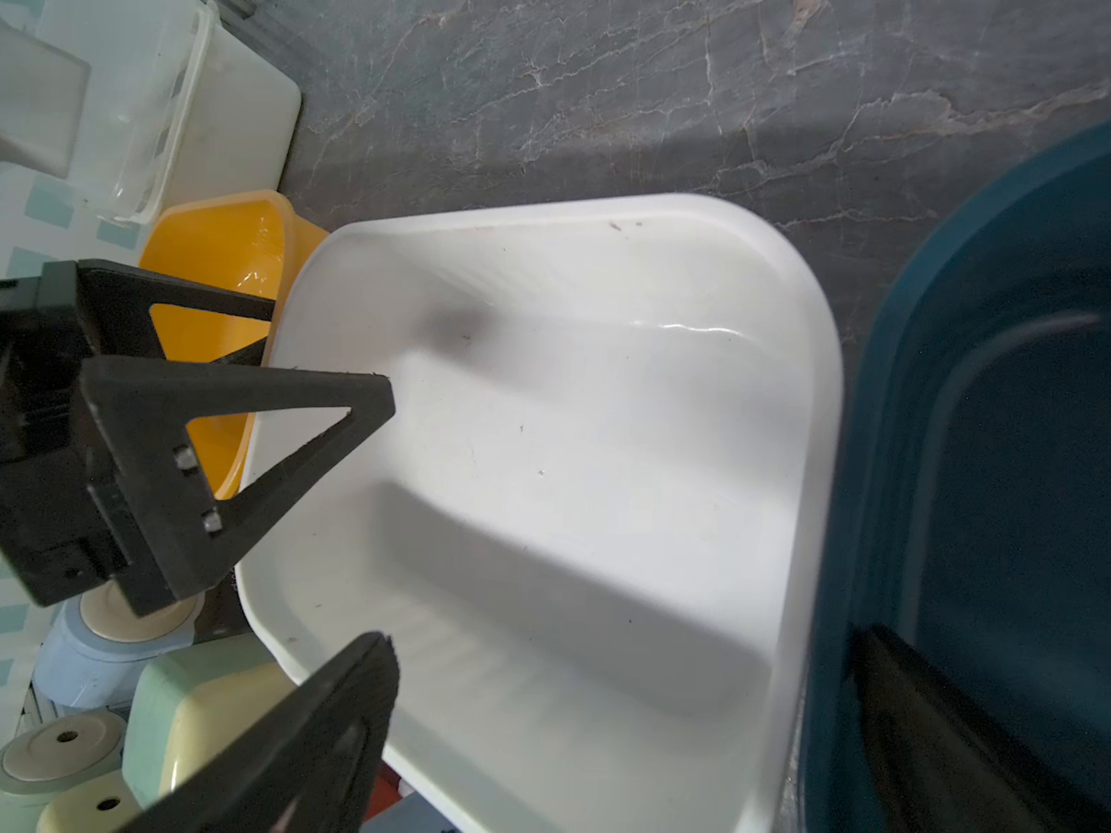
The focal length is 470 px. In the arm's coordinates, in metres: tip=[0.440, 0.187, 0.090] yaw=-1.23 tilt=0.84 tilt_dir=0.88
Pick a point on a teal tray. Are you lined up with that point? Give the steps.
Teal tray: pixel (1080, 506)
Going straight down, the gripper lands at: (730, 611)
Offset right in the image: about 0.093 m
Offset up in the image: about 0.032 m
Image right, in the arm's axes = (cos(yaw), sin(yaw)) = (cos(-1.23), sin(-1.23)) = (0.334, -0.942)
Image up, in the arm's axes = (-sin(yaw), cos(yaw)) = (0.942, 0.334)
Move = offset right * image right + offset up * image up = 0.093 * (0.334, -0.942) + 0.032 * (0.942, 0.334) = (0.061, -0.077) m
Target = tip + move = (0.440, 0.187) + (0.061, -0.077) = (0.501, 0.110) m
Length of the move = sqrt(0.061^2 + (-0.077)^2) = 0.098 m
Lined up (within 0.02 m)? 0.098 >= 0.02, so no
